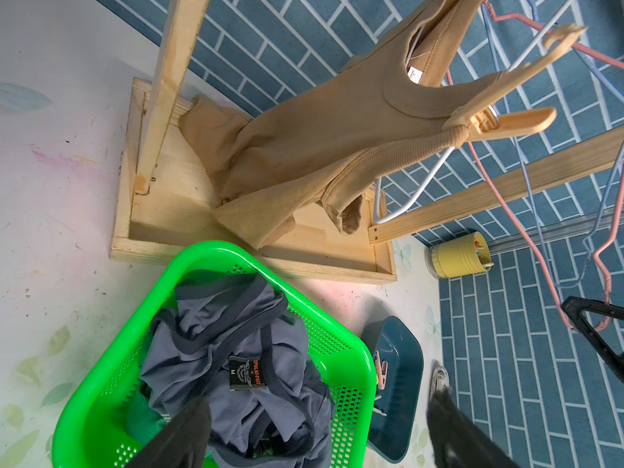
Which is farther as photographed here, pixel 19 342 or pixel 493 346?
pixel 493 346

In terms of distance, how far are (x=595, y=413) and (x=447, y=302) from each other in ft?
1.320

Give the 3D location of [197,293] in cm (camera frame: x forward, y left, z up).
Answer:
(31.7, 13.9, -6.8)

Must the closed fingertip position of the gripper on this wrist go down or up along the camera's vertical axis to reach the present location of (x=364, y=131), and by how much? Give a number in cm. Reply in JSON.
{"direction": "up", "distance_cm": 14.9}

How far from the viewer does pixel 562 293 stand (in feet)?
2.214

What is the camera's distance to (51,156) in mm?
345

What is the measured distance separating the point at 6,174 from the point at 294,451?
465 mm

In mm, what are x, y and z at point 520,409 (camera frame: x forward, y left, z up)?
(644, -544, -428)

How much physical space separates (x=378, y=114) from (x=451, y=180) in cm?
49.3

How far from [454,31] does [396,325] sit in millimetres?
499

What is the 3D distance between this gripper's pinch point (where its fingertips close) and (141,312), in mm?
249

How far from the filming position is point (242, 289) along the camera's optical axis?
339 millimetres

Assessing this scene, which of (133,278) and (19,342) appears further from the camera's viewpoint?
(133,278)

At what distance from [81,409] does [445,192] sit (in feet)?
2.529

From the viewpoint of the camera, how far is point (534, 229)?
2.472ft

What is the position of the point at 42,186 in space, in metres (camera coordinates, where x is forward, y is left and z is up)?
(0.330, 0.327, 0.054)

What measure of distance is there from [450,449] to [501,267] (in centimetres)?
92.4

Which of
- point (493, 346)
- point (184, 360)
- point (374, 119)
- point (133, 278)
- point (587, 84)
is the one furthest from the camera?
point (493, 346)

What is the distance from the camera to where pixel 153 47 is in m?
0.476

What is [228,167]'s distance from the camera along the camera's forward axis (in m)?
0.452

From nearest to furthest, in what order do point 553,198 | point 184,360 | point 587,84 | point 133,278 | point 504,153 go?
point 184,360
point 133,278
point 587,84
point 504,153
point 553,198

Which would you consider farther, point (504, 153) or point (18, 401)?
point (504, 153)

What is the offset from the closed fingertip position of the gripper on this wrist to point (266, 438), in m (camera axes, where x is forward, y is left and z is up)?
(0.227, 0.059, -0.186)

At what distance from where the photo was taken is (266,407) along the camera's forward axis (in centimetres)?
30.8

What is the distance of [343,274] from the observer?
53.3 centimetres

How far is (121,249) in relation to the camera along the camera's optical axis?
31.5cm

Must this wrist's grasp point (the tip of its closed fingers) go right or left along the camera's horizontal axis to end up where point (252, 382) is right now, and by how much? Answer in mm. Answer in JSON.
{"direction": "left", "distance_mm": 72}
